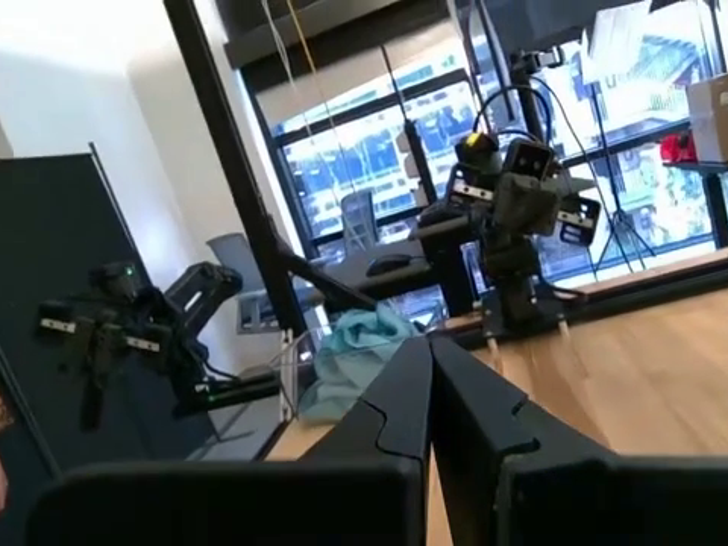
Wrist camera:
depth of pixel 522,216 0.534 meters
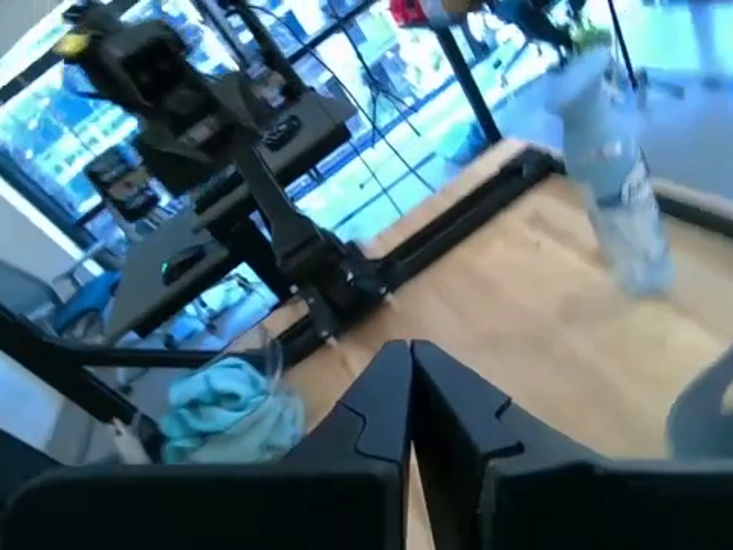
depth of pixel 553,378 0.493 meters
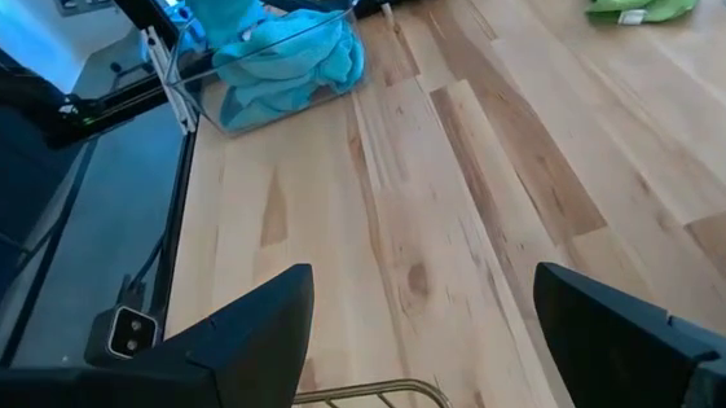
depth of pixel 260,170 0.505 meters
